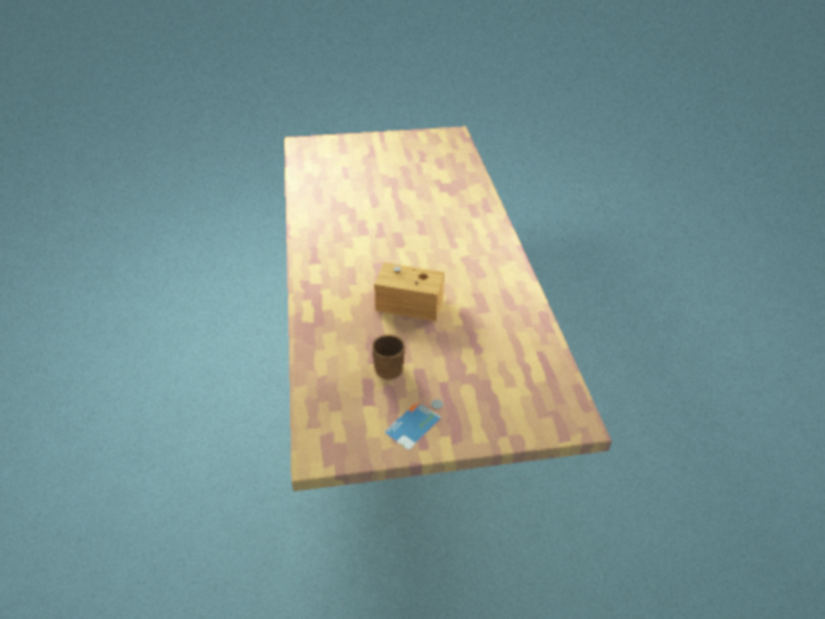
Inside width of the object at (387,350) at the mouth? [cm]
5.2 cm
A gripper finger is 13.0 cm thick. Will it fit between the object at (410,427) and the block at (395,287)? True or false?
true
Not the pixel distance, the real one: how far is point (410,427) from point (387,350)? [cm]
16.5 cm
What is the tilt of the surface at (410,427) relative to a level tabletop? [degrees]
0°
